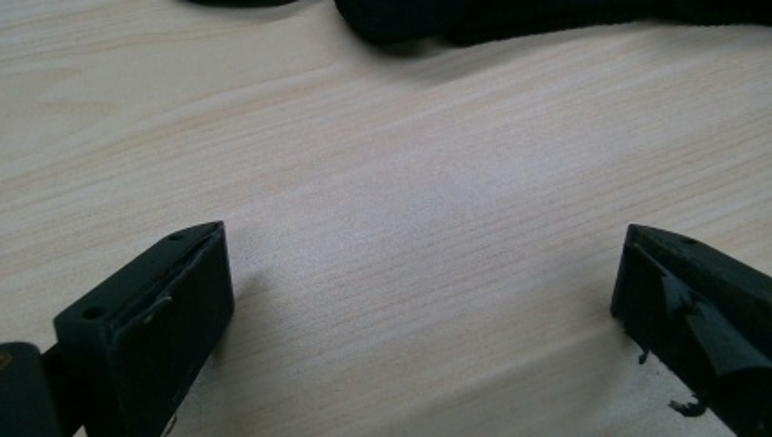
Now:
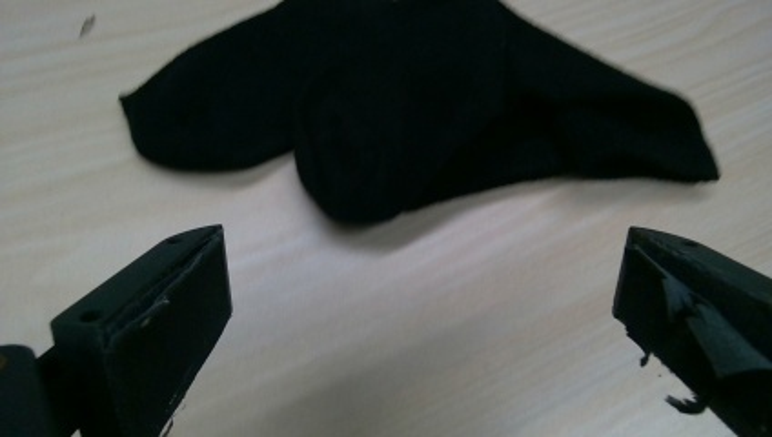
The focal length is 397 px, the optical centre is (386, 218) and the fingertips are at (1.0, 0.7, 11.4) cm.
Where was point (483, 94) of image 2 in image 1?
out of view
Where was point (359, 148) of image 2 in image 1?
out of view
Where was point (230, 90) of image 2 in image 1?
out of view
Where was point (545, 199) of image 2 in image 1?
[627, 41]
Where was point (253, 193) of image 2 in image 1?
[285, 24]
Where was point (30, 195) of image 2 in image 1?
[45, 21]
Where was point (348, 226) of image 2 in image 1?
[390, 55]
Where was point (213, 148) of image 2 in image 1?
out of view
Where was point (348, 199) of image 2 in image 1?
[389, 21]
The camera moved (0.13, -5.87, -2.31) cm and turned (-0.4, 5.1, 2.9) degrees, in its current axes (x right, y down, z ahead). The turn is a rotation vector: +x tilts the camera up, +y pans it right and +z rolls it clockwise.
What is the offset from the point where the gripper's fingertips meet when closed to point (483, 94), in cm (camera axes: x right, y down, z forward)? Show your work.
In image 1: out of view, so can't triangulate
Depth by eye: about 18.4 cm
Right of the camera = (x - centre x) * depth / focal length = (483 - 386) * 18.4 / 397 = 4.5 cm
Down from the camera = (y - centre y) * depth / focal length = (94 - 218) * 18.4 / 397 = -5.7 cm
From the fingertips = (right, down, depth) - fingertips = (4.5, -5.7, 18.4) - (1.0, 0.7, 11.4) = (3.5, -6.4, 7.0) cm
Would the fingertips close on that exact spot? no
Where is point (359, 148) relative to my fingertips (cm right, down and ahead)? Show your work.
In image 1: out of view, so can't triangulate
Depth by eye: about 16.9 cm
Right of the camera = (x - centre x) * depth / focal length = (359 - 386) * 16.9 / 397 = -1.1 cm
Down from the camera = (y - centre y) * depth / focal length = (148 - 218) * 16.9 / 397 = -3.0 cm
From the fingertips = (right, down, depth) - fingertips = (-1.1, -3.0, 16.9) - (1.0, 0.7, 11.4) = (-2.1, -3.7, 5.5) cm
Would the fingertips close on that exact spot? no
